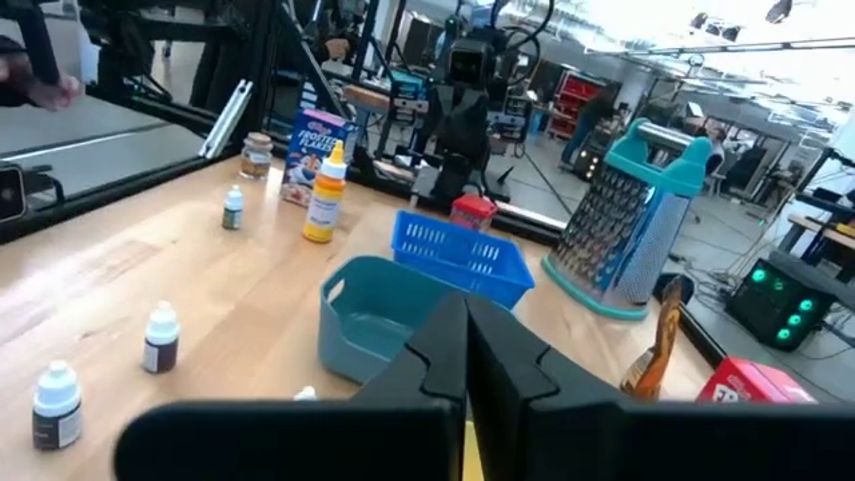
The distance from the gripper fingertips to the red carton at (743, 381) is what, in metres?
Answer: That's about 0.250m.
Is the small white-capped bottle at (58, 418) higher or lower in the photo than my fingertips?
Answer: The small white-capped bottle at (58, 418) is lower in the photo.
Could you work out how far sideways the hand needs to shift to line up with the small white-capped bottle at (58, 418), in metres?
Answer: Approximately 0.192m to the left.
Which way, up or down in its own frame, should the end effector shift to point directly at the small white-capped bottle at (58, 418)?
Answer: Move the gripper down.
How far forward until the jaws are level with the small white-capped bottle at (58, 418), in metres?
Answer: About 0.071m, forward only.
